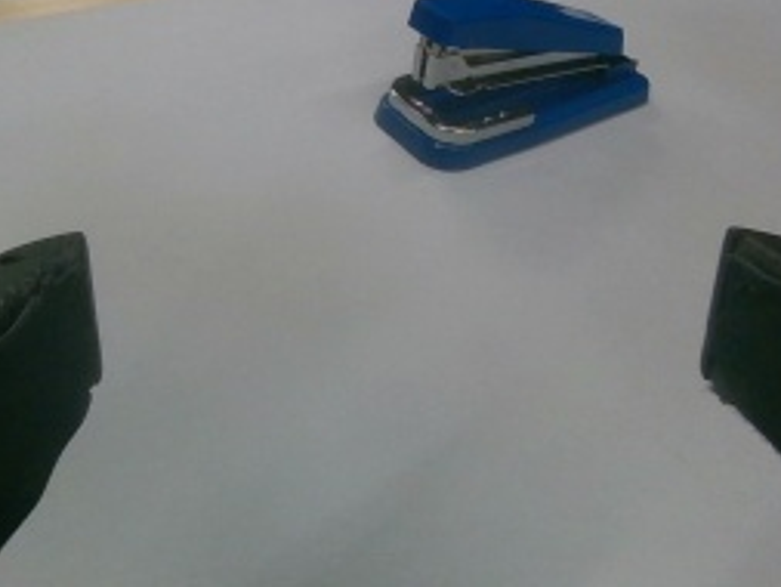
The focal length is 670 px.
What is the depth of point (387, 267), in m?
0.23
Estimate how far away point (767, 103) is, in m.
0.33
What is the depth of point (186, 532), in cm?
15.5
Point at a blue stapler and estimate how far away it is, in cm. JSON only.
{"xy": [523, 72], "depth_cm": 29.0}
